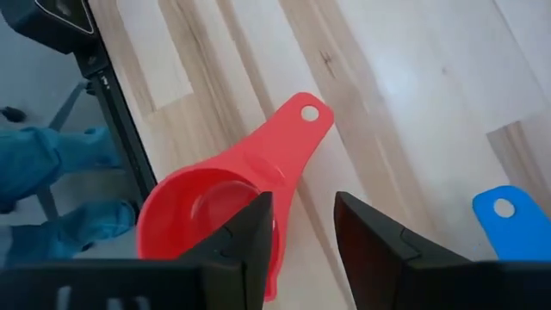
Question: fingertips to the red cup near (223, 202), forward component along the gripper's axis only?
Answer: 75 mm

Question: The red cup near (223, 202), left or right of the fingertips, and how much?
Answer: Left by 50 mm

Question: Is moving up or moving down in the wrist cam view what aims the gripper at the red cup near (223, 202)?
Answer: Down

